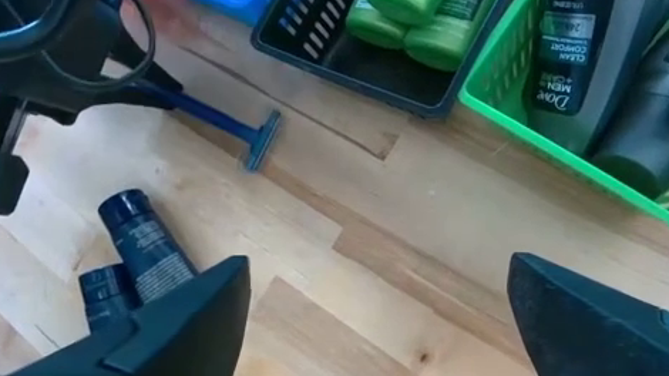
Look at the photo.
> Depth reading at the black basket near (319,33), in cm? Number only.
27.0
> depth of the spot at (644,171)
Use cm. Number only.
18.5
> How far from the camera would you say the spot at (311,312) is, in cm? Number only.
25.7
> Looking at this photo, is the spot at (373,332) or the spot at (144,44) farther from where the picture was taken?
spot at (144,44)
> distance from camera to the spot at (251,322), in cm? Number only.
26.6
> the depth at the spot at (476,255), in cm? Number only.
23.8
